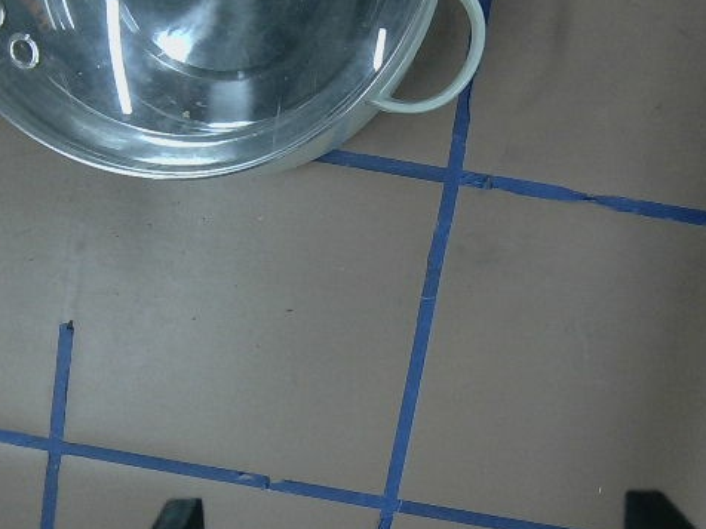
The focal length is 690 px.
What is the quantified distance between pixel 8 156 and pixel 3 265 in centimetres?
7.6

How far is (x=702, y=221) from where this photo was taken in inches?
17.75

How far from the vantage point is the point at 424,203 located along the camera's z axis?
18.04 inches

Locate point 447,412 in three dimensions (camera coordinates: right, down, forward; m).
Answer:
(0.066, 0.105, 0.483)

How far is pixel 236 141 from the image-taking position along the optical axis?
33.4 cm

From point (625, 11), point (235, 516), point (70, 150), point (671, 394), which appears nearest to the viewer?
point (70, 150)

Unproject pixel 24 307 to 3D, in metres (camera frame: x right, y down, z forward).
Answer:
(-0.231, 0.030, 0.486)

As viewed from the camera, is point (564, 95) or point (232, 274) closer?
point (564, 95)

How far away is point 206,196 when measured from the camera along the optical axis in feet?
1.525

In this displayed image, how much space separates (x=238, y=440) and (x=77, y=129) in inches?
10.04

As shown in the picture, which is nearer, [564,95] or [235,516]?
[564,95]

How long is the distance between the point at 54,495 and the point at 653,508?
484 millimetres

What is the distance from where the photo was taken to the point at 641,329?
0.466 meters

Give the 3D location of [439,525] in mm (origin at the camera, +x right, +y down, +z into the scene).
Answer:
(63, 190, 499)

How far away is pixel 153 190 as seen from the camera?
0.466 meters

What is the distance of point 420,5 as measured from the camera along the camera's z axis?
316 millimetres

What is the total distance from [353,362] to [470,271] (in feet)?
0.338

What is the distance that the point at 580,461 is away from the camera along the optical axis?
485 millimetres

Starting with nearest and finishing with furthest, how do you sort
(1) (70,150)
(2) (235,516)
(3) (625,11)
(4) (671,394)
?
(1) (70,150)
(3) (625,11)
(4) (671,394)
(2) (235,516)

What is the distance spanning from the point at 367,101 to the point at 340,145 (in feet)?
0.416

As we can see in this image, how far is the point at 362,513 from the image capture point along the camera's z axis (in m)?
0.500

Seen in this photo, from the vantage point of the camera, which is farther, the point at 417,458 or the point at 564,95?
the point at 417,458

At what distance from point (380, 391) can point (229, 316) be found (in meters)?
0.118
